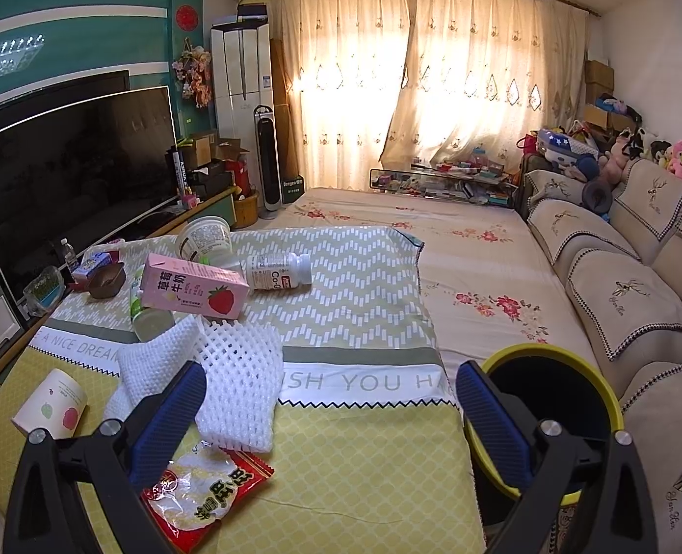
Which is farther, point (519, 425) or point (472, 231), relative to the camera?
point (472, 231)

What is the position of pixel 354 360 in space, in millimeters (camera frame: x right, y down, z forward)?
(14, 84, 296)

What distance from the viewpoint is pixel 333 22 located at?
6.587ft

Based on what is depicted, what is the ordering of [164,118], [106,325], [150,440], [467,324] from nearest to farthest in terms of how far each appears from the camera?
[150,440] < [106,325] < [467,324] < [164,118]

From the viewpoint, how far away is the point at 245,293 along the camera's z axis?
339mm

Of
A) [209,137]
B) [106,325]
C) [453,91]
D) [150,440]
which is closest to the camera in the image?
[150,440]

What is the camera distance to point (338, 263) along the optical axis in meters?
0.436

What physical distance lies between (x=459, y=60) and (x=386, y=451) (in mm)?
2849

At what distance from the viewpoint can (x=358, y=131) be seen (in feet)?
8.440

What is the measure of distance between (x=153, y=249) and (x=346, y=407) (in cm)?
44.5

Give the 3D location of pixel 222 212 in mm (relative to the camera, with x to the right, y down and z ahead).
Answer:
(-862, -476, 2052)

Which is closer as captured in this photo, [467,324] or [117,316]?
[117,316]

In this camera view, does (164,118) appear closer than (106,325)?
No

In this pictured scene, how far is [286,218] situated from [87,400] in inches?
73.21

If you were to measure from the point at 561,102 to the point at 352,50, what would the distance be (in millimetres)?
1956

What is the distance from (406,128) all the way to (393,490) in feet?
9.217

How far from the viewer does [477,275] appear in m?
1.353

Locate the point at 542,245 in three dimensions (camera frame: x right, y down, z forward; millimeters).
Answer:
(1224, -193, 1527)

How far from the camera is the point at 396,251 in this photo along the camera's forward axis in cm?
45.1

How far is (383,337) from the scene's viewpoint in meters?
0.321

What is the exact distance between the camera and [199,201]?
1.855 metres

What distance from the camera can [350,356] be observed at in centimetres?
30.0

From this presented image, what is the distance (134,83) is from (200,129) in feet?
2.628
